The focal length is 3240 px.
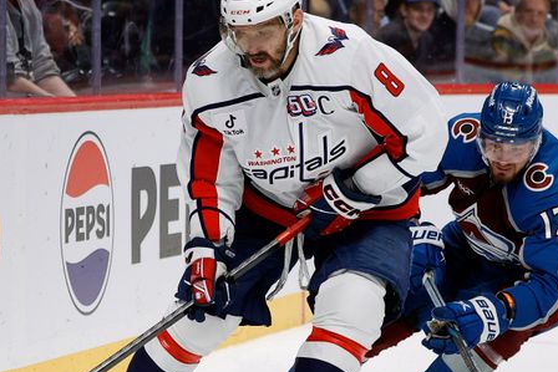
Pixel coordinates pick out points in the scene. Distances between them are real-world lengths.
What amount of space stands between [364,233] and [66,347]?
7.56 ft

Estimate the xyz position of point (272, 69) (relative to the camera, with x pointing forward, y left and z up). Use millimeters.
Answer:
(6908, 15, 250)

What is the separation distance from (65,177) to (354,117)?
2436mm

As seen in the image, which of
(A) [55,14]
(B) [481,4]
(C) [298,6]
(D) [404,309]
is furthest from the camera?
(B) [481,4]

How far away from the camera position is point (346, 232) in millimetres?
7390

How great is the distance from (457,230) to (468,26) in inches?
226

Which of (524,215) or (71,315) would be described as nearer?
(524,215)

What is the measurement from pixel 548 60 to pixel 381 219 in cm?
764

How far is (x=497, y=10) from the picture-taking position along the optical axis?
14.5 m

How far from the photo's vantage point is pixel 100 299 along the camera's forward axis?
386 inches

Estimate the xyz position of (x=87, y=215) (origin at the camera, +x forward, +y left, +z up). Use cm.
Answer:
(962, 57, -9)

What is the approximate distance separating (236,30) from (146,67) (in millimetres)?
4229

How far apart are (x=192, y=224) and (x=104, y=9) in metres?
3.39

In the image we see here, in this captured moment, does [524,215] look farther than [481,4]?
No

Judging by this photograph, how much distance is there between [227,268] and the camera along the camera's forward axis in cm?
735

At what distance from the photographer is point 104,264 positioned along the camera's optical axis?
9.82 m

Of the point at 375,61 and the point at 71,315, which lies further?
the point at 71,315

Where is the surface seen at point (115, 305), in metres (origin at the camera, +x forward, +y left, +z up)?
(9.96, 0.50, -0.37)

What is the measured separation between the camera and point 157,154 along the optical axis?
10417mm

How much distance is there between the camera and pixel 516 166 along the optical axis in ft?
25.5

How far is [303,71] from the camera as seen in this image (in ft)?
22.9

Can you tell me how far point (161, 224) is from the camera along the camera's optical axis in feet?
34.2

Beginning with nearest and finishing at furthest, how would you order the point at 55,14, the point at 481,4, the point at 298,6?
the point at 298,6, the point at 55,14, the point at 481,4
